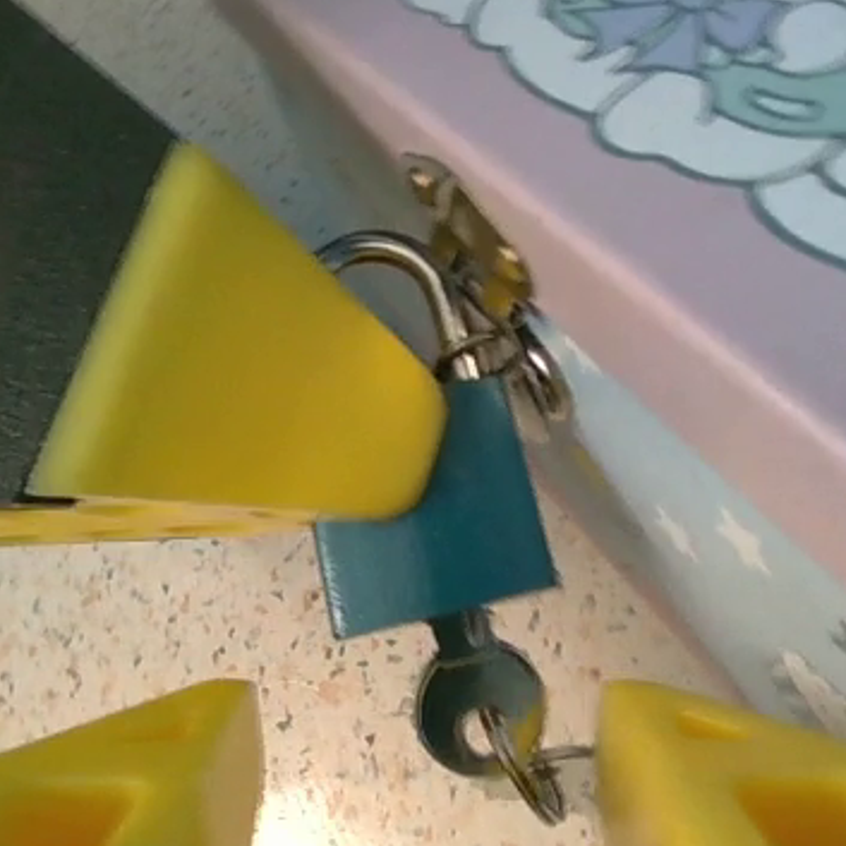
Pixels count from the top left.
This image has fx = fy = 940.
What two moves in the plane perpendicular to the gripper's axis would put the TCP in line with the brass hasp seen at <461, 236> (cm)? right: 0.3, then up: 4.2
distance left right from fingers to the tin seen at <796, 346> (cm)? right: 2.5
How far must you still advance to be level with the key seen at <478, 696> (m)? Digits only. 0.013
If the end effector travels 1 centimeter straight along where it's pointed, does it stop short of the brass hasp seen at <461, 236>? yes
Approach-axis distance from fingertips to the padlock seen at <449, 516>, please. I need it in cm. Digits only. 1.5
